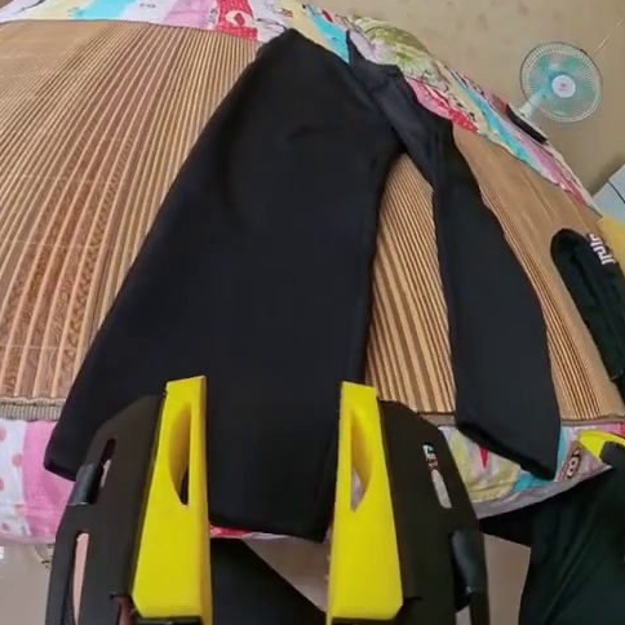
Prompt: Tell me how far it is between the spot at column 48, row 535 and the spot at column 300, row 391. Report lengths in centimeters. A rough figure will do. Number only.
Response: 23

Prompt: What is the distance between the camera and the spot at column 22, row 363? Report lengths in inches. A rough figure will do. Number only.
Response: 9

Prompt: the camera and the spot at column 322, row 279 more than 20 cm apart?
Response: Yes

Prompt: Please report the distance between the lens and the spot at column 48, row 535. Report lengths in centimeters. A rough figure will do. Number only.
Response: 18

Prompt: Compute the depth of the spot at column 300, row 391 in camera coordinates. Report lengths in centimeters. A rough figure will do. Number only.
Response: 31

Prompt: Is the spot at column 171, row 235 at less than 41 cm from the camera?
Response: Yes

